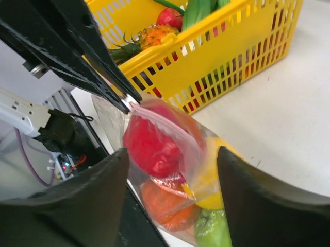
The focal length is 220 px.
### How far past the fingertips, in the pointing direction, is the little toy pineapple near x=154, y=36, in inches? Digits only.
15.1

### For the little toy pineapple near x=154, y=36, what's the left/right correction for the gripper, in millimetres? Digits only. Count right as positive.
-38

